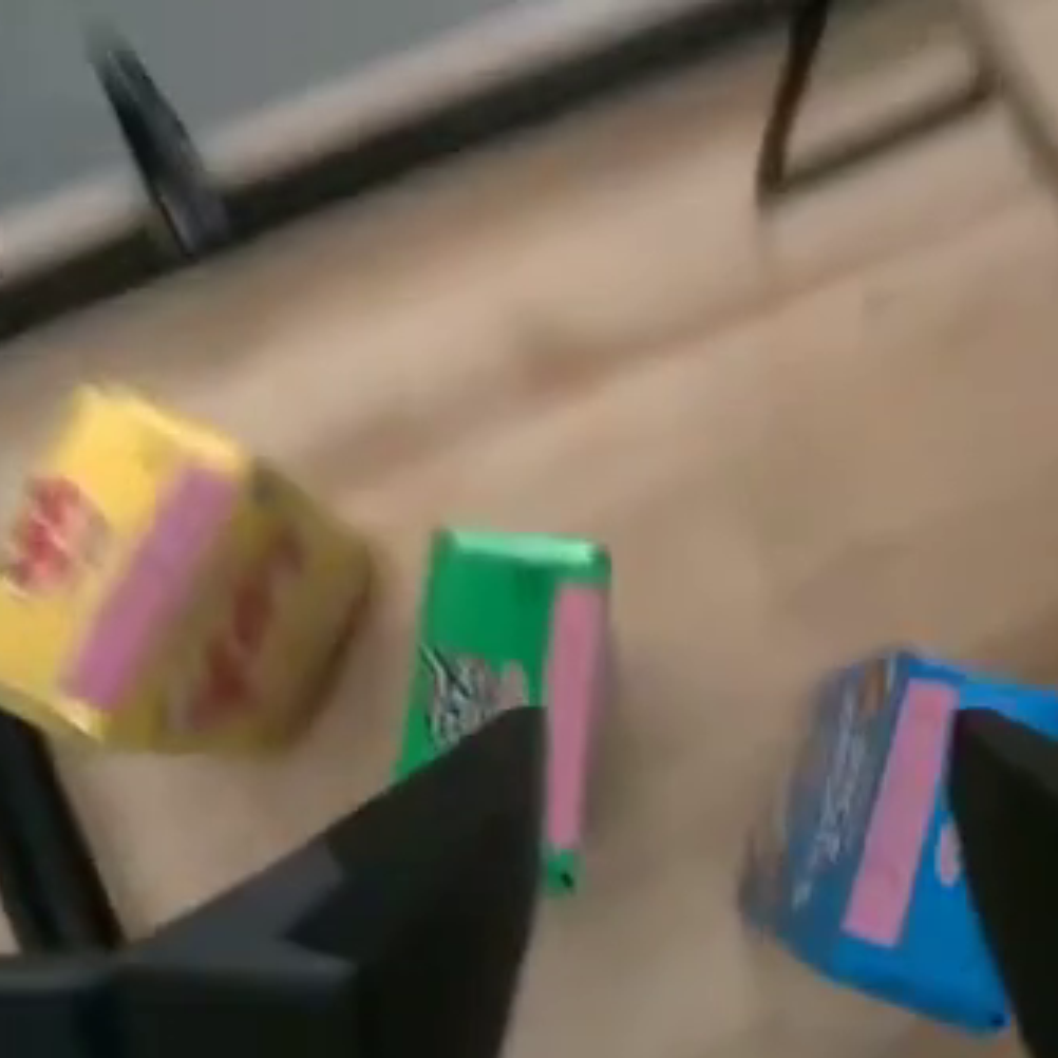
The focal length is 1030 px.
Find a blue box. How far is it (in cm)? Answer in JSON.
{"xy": [856, 891], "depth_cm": 20.6}
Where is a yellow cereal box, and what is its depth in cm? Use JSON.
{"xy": [144, 628], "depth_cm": 21.1}
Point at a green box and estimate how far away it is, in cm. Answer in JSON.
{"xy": [511, 644], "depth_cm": 21.5}
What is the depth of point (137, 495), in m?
0.21
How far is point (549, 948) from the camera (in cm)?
31.9
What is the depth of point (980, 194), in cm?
37.9
